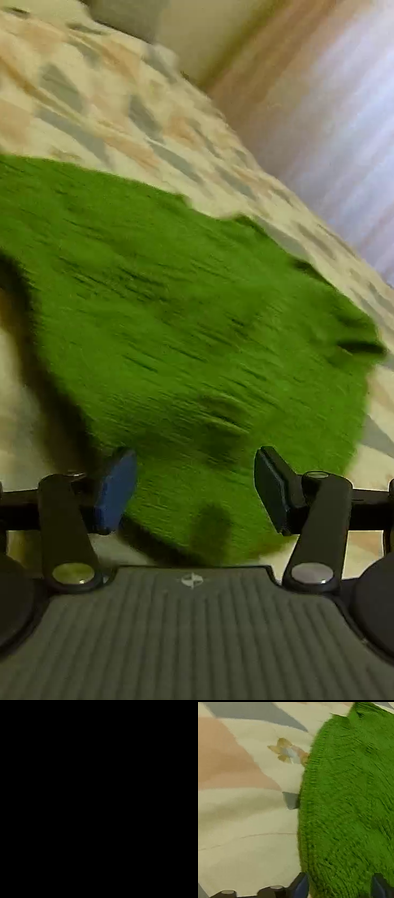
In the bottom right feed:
Operator: Between the spot at pixel (201, 709) and the fuzzy bright green knit sweater at pixel (384, 812), which is nearer the lens?
Robot: fuzzy bright green knit sweater at pixel (384, 812)
Operator: Between the spot at pixel (315, 875) and the spot at pixel (258, 728), which is nearer the lens?
Robot: spot at pixel (315, 875)
Operator: Between the spot at pixel (376, 793) and the spot at pixel (336, 705), which is nearer the lens?
Robot: spot at pixel (376, 793)
Operator: Measure the straight-line distance from the spot at pixel (258, 728) to the fuzzy bright green knit sweater at pixel (384, 812). Report lengths in inches. Digits only.
Robot: 7.5
Operator: In this picture, how far from the camera is the spot at pixel (389, 807)? Report lengths in inches. Digits only.
Robot: 9.3
Operator: distance from camera to the spot at pixel (238, 769)? Report lengths in inches. Digits only.
Robot: 9.0
Operator: how far is the spot at pixel (201, 709) from the spot at pixel (389, 807) in real life
Report lengths in inches. Digits only.
Robot: 10.8
